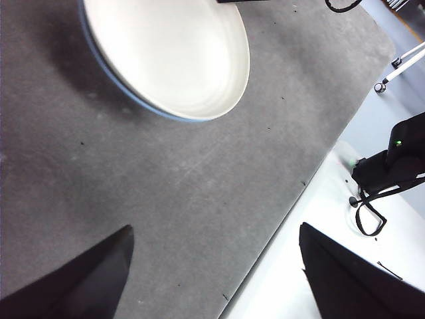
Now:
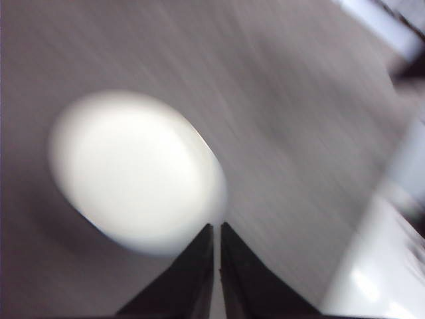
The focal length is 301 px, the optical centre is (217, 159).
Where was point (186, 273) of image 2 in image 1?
on the gripper
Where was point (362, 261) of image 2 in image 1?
[302, 205]
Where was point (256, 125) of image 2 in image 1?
hidden
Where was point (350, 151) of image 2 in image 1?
[302, 94]
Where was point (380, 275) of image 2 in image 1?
[317, 218]
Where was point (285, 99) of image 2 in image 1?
hidden
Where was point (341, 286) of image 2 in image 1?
[280, 230]
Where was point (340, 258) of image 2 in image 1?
[281, 202]
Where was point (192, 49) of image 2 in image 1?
out of view
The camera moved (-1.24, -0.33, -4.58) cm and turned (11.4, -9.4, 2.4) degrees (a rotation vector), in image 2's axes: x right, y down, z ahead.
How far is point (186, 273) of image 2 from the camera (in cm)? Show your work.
Match in image 1: it moves with the camera, so can't triangulate
Estimated depth ~ 8.4 cm
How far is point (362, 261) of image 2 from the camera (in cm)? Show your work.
Match in image 1: (302, 205)
Lens distortion: small
Without the rotation = (302, 205) rotated by (-11.4, 9.4, -2.4) degrees = (368, 269)
Disparity in y = 269 - 261 = 8 px, too small to triangulate
Estimated depth ~ 46.3 cm
